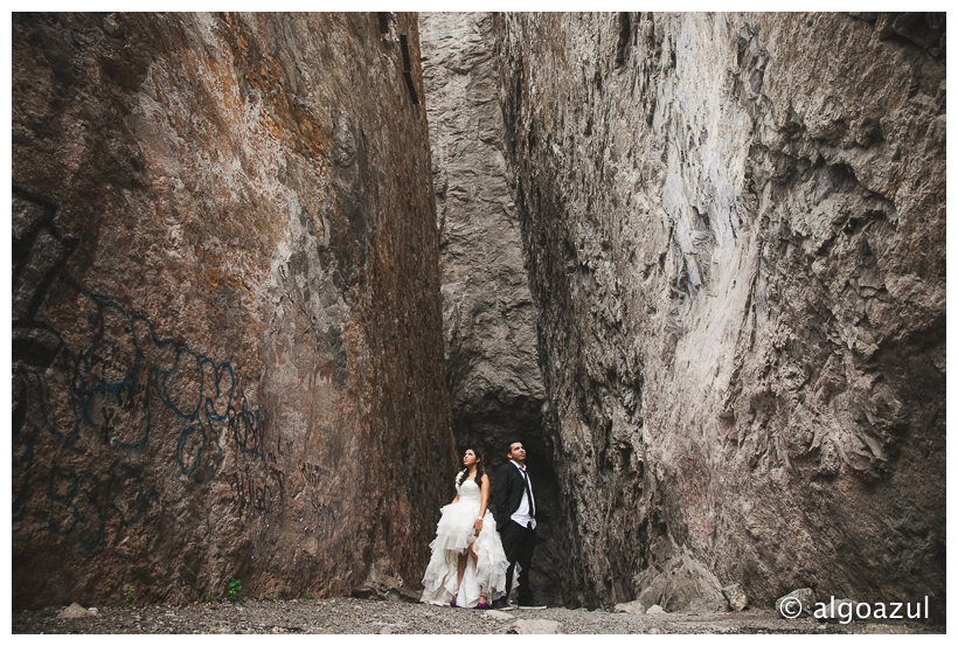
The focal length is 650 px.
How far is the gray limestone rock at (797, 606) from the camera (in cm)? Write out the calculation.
Opposite edges: (779, 613), (815, 594)
Actual span: about 21.2 cm
Span in the image = sqrt((815 - 779)^2 + (613 - 594)^2) = 41 px
Depth = focal length * actual span / span in the image = 650 * 21.2 / 41 = 336.1 cm
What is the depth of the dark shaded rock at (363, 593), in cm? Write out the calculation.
Opposite edges: (351, 591), (379, 594)
Actual span: about 21.3 cm
Span in the image = sqrt((379 - 351)^2 + (594 - 591)^2) = 28 px
Depth = focal length * actual span / span in the image = 650 * 21.3 / 28 = 494.5 cm
